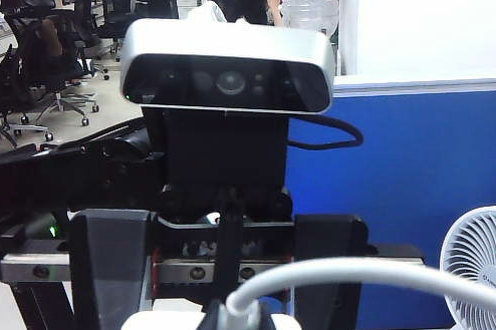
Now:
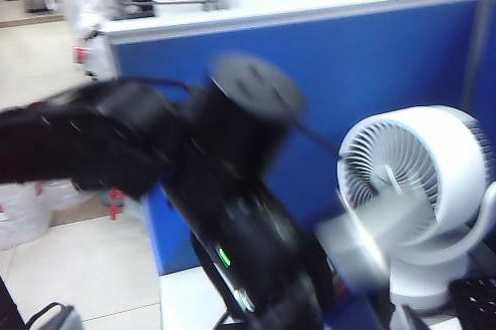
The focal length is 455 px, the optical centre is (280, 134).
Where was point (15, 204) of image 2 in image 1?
hidden
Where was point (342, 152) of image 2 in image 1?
[447, 242]
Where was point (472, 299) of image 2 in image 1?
out of view
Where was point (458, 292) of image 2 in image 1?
out of view
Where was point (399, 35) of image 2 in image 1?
out of view
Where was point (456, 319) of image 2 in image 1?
out of view
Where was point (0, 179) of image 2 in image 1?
moved
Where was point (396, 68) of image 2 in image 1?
out of view
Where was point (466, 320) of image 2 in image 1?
out of view
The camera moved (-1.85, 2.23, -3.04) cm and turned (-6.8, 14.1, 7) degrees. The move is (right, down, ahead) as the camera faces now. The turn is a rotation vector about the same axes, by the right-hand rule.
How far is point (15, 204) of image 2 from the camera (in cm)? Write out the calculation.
Match in image 1: hidden, so can't triangulate
Estimated depth ≈ 188.3 cm
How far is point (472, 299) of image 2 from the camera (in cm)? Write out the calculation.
Match in image 1: out of view, so can't triangulate
Estimated depth ≈ 68.0 cm
